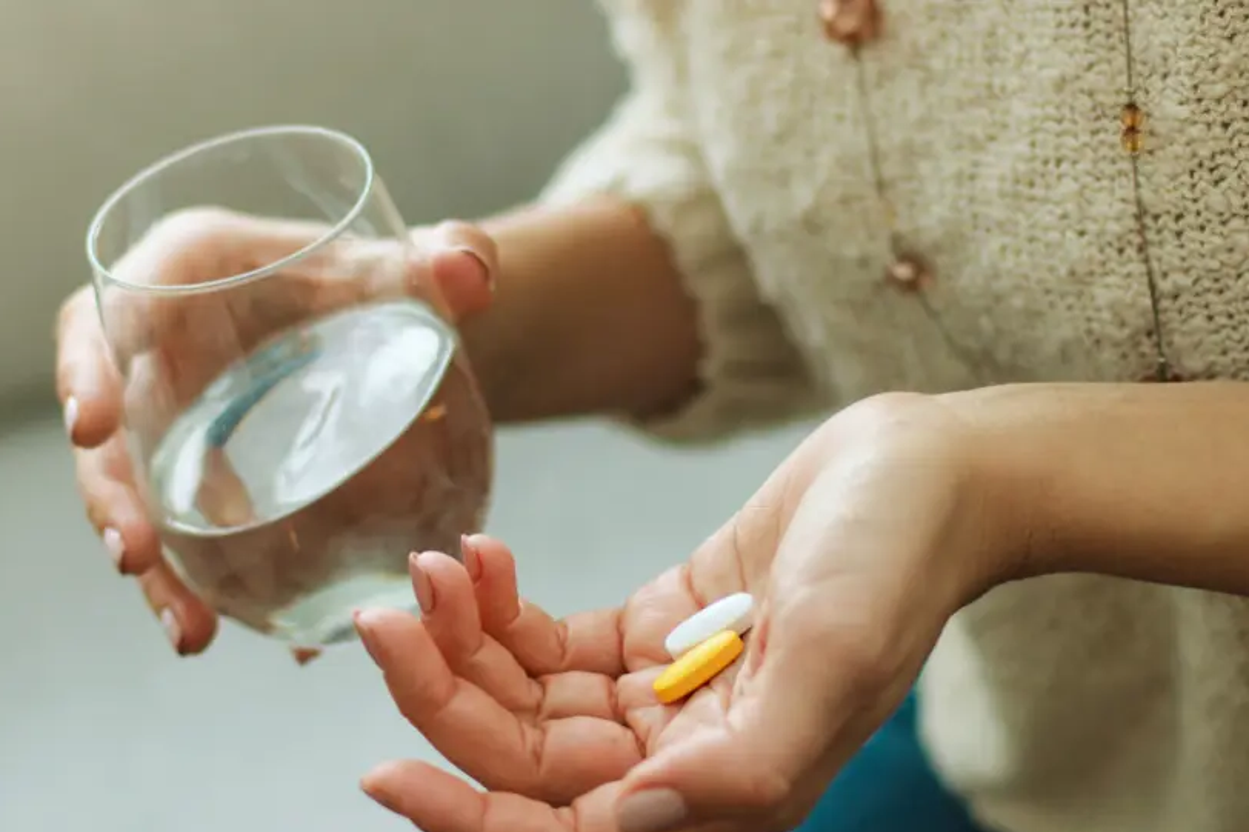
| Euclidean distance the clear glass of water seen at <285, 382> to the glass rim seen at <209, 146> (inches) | 2.4 |
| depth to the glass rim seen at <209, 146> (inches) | 18.6 |
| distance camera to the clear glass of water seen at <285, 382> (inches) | 17.5 |
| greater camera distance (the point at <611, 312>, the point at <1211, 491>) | point at <611, 312> |
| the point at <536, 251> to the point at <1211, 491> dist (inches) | 8.7 |
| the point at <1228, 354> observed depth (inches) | 18.6 |
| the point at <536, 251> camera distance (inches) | 23.6 |
